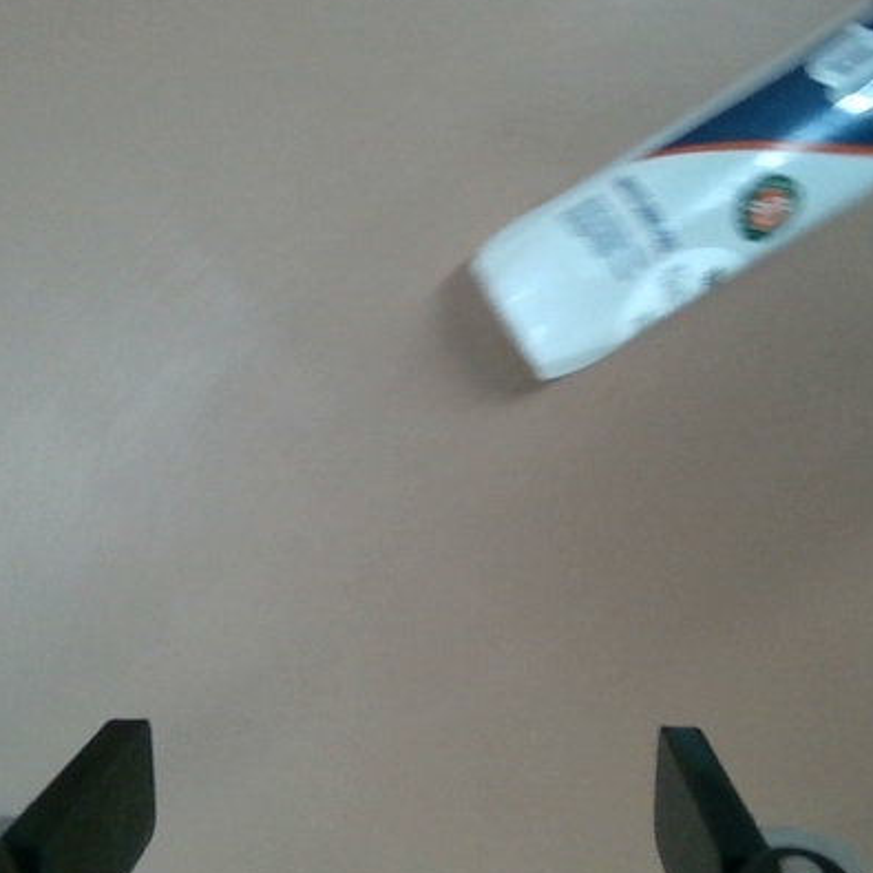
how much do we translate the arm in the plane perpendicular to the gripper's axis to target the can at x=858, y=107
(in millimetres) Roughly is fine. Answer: right: 176 millimetres, up: 189 millimetres
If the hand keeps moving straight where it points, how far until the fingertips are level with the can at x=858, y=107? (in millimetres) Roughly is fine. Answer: 207 millimetres
